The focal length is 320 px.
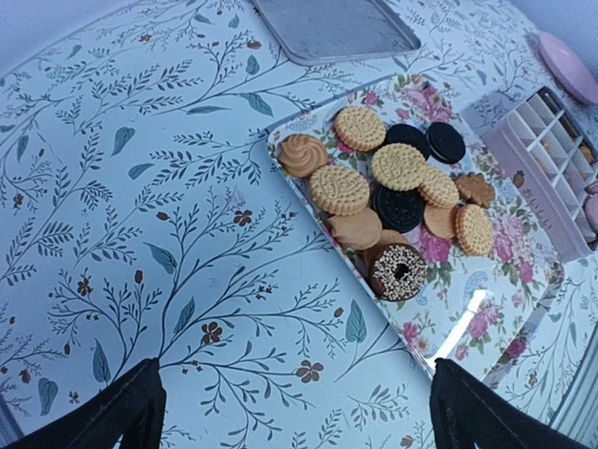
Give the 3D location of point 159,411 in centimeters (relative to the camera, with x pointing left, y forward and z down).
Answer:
(4.5, 8.6, 6.3)

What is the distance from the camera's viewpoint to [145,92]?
270 mm

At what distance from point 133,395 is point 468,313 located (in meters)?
0.264

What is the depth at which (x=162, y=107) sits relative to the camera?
0.267 m

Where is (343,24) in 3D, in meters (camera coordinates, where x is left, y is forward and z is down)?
(-0.059, 0.348, -0.246)

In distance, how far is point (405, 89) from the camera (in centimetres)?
32.2

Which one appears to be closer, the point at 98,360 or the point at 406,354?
the point at 98,360

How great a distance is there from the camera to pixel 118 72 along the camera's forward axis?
27.4 centimetres

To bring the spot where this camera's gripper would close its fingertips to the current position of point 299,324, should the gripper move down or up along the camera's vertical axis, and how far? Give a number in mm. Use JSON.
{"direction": "down", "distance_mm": 24}

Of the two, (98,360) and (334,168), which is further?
(334,168)

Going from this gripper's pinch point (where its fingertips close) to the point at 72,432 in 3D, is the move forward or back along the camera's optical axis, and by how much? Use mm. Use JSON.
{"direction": "back", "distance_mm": 45}

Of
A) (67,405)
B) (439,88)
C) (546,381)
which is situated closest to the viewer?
(67,405)

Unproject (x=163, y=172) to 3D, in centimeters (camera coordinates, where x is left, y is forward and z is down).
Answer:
(11.0, 24.6, -3.9)

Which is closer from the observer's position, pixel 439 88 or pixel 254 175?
pixel 254 175

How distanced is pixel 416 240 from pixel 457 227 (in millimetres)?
41

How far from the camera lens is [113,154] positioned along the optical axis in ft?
0.799

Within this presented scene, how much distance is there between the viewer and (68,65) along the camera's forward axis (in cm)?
26.9

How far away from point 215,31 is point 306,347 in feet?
1.104

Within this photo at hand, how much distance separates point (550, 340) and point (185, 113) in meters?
0.441

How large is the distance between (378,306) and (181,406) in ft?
0.527

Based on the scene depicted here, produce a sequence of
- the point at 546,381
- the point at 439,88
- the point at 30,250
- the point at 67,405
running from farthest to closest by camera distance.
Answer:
the point at 439,88
the point at 546,381
the point at 30,250
the point at 67,405

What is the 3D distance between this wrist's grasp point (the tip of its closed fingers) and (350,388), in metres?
0.146

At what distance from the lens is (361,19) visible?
36.0cm

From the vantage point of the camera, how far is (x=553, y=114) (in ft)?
1.015

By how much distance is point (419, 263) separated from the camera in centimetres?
22.4

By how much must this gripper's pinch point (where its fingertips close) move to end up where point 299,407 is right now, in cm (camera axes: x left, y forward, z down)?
(-0.2, 10.9, 8.3)

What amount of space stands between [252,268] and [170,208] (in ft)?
0.265
